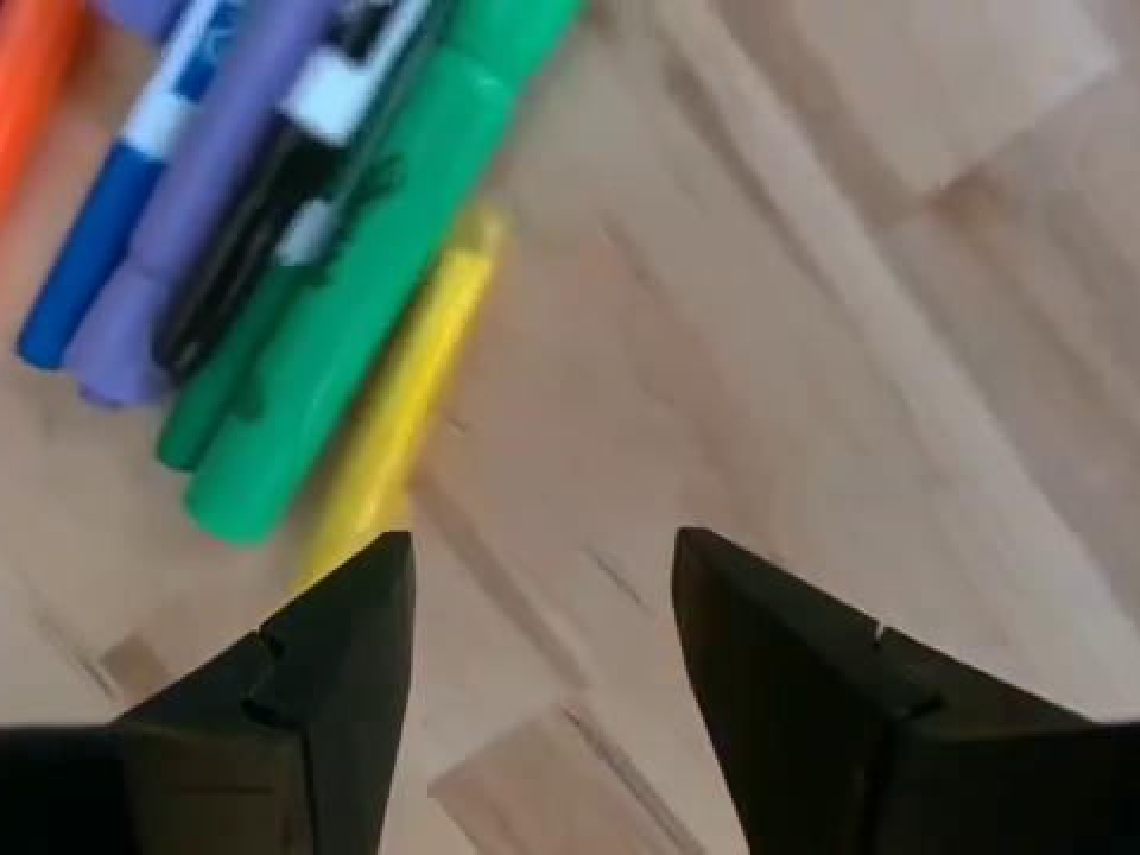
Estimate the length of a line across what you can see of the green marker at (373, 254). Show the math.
Real span ≈ 1.5 cm
Opposite edges: (339, 235), (417, 280)
Apparent span = sqrt((417 - 339)^2 + (280 - 235)^2) = 90 px
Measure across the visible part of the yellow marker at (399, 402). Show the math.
Real span ≈ 1.2 cm
Opposite edges: (370, 390), (427, 415)
Apparent span = sqrt((427 - 370)^2 + (415 - 390)^2) = 62 px
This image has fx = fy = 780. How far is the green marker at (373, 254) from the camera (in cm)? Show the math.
Depth = focal length * real span / apparent span = 780 * 1.5 / 90 = 13.0 cm
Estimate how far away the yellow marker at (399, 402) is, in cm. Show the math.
Depth = focal length * real span / apparent span = 780 * 1.2 / 62 = 15.1 cm
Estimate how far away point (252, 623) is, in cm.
16.4
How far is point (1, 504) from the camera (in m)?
0.167
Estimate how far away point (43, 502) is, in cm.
16.5
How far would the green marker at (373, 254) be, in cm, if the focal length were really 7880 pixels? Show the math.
Depth = focal length * real span / apparent span = 7880 * 1.5 / 90 = 131.3 cm
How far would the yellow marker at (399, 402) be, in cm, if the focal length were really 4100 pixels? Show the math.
Depth = focal length * real span / apparent span = 4100 * 1.2 / 62 = 79.4 cm
